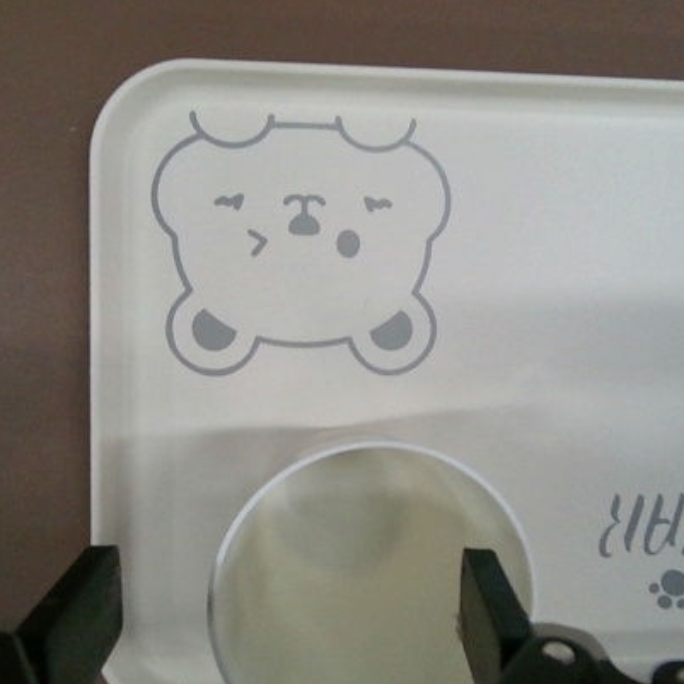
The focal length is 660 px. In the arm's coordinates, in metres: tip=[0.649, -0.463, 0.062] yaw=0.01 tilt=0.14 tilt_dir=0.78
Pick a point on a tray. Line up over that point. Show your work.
Tray: pixel (599, 266)
Spot straight below the gripper: (283, 523)
Error right in the picture: about 0.117 m
Error up in the picture: about 0.089 m
Picture right, in the arm's axes = (cos(yaw), sin(yaw)) = (cos(0.01), sin(0.01)) = (1.000, 0.010)
Picture up, in the arm's axes = (-sin(yaw), cos(yaw)) = (-0.010, 1.000)
Move = error right * picture right + error up * picture up = 0.117 * (1.000, 0.010) + 0.089 * (-0.010, 1.000) = (0.116, 0.090) m
New position = tip + move = (0.649, -0.463) + (0.116, 0.090) = (0.765, -0.373) m
Distance to move = sqrt(0.116^2 + 0.090^2) = 0.147 m
Lined up before the move (within 0.02 m)? 0.147 >= 0.02, so no
